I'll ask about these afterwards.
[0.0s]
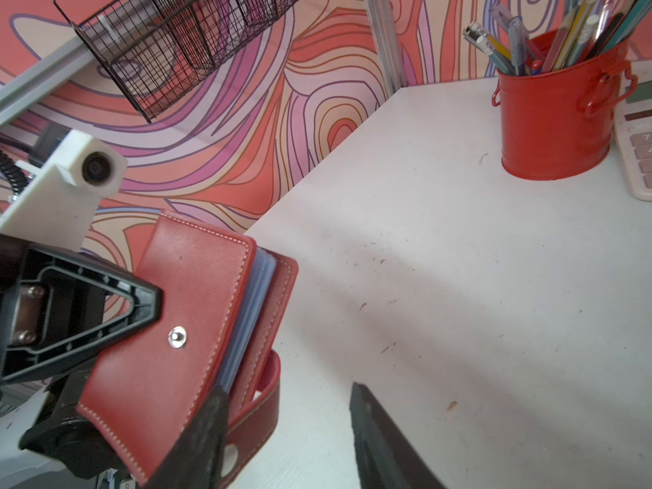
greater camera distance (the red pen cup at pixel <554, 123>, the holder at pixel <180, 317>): the red pen cup
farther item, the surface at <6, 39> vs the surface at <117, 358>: the surface at <6, 39>
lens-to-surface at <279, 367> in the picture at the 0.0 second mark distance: 12.7 cm
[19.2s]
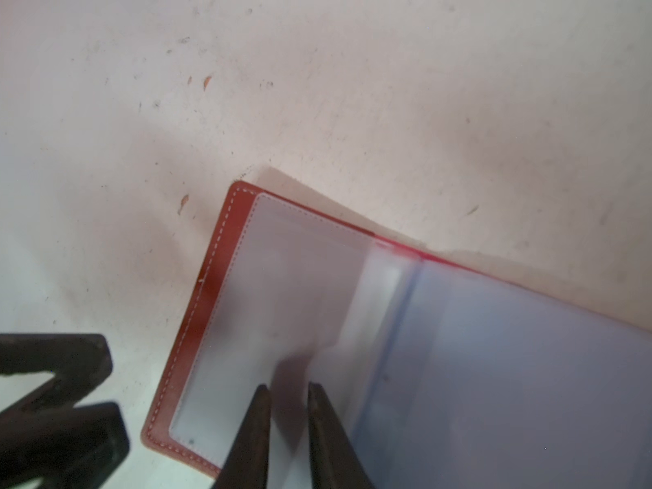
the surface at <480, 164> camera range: 10.6 cm
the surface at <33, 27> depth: 19.2 cm
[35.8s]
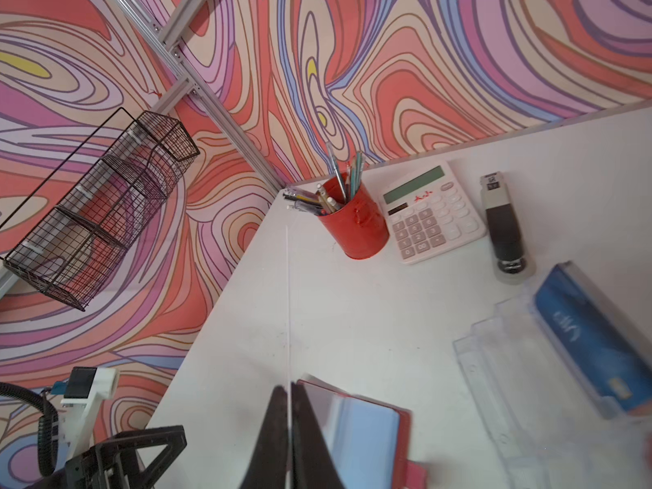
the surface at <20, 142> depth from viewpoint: 42.7 cm
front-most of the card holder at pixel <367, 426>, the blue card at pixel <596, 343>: the blue card
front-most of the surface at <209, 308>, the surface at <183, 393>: the surface at <183, 393>
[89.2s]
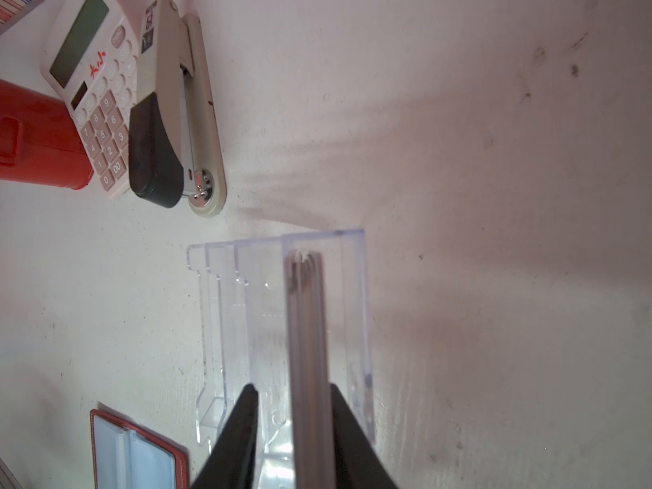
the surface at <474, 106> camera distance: 14.7 cm
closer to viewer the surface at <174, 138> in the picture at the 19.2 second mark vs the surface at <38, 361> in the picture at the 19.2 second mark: the surface at <38, 361> in the picture at the 19.2 second mark
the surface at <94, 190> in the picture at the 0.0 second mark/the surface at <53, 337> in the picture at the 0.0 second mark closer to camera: the surface at <53, 337> in the picture at the 0.0 second mark
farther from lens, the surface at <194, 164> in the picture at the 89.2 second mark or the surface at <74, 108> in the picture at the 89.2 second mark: the surface at <74, 108> in the picture at the 89.2 second mark
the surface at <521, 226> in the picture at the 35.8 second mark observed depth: 39.0 cm
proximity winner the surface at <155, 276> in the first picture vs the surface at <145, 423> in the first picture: the surface at <145, 423> in the first picture
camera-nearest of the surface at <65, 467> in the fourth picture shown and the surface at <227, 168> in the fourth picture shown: the surface at <227, 168> in the fourth picture shown
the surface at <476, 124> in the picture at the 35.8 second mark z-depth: 53.3 cm
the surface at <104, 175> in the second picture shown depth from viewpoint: 14.9 cm
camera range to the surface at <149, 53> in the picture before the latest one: 59.7 cm
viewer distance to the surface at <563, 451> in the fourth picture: 14.0 cm
